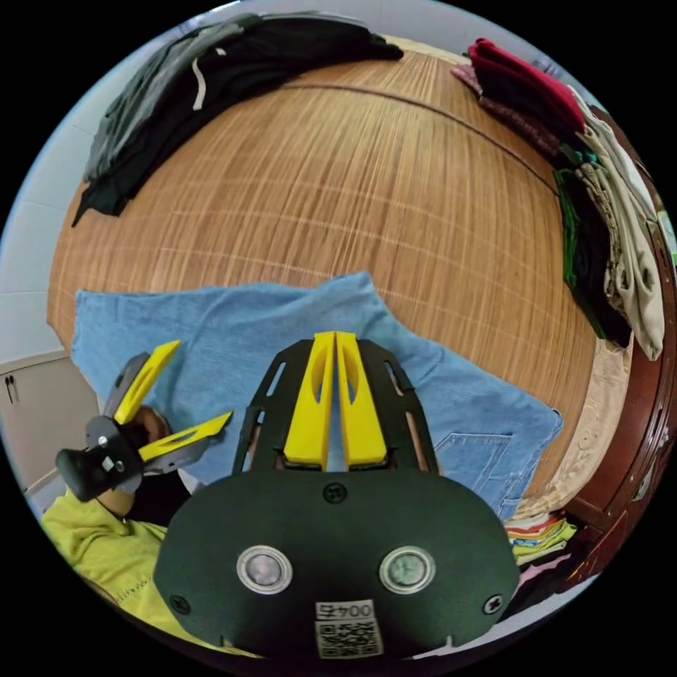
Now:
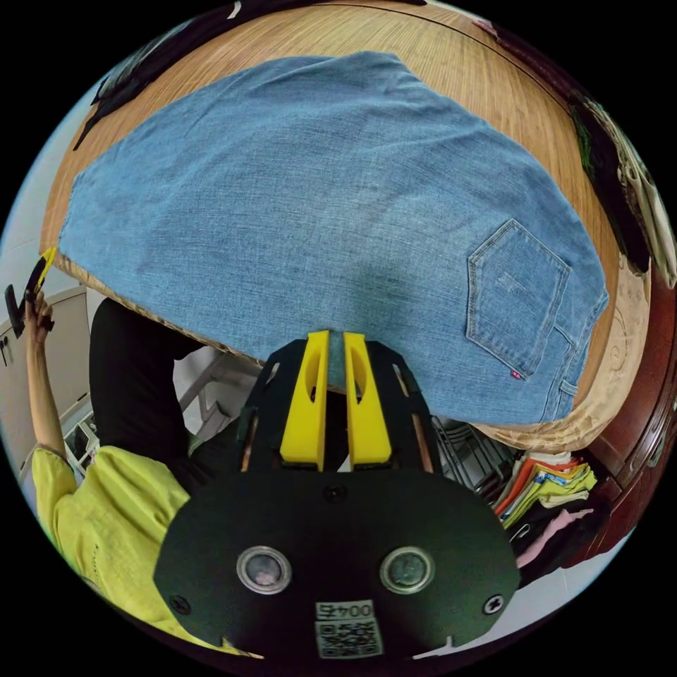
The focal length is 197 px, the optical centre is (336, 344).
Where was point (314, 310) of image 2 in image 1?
hidden
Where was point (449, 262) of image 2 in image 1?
hidden
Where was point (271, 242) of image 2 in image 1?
hidden
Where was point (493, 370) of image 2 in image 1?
hidden
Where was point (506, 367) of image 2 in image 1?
hidden
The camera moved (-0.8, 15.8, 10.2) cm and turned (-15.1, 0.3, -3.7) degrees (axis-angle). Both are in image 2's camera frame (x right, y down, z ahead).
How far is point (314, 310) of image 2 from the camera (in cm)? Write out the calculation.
Same point in image 1: hidden, so can't triangulate
Depth ≈ 16.1 cm
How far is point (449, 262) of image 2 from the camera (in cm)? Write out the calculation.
Same point in image 1: hidden, so can't triangulate
Depth ≈ 13.7 cm
